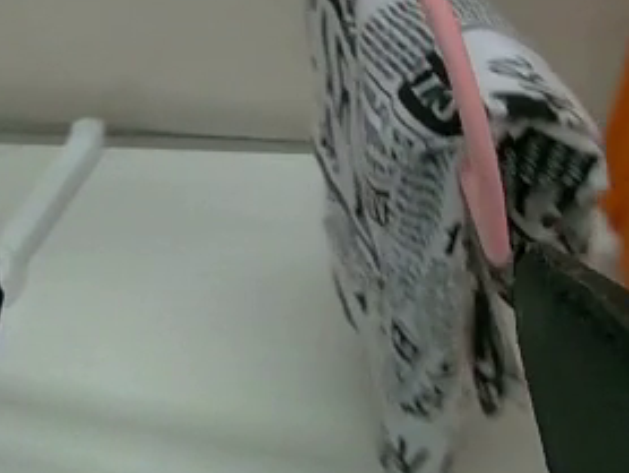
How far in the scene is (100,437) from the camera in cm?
67.0

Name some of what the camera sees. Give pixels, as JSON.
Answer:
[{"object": "pale pink hanger", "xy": [440, 30]}]

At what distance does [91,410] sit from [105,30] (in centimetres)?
33.2

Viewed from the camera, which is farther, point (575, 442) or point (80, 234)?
point (80, 234)

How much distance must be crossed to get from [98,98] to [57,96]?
2.03 inches

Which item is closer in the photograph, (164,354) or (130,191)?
(164,354)

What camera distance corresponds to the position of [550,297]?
0.131 m

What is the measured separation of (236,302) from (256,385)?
0.080 meters

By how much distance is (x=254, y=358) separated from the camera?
680 millimetres

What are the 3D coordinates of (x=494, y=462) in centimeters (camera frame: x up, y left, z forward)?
(-14.2, -11.3, 58.7)

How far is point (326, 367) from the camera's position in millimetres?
660

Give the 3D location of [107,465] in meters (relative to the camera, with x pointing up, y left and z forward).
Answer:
(-0.163, 0.150, 0.655)

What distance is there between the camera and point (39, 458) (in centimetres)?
67.2

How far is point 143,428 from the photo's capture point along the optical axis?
2.186 ft

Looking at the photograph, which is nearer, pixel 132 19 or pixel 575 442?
pixel 575 442

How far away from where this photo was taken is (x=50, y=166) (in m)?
0.844

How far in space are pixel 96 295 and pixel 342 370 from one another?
235 millimetres

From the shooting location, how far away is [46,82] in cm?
87.2
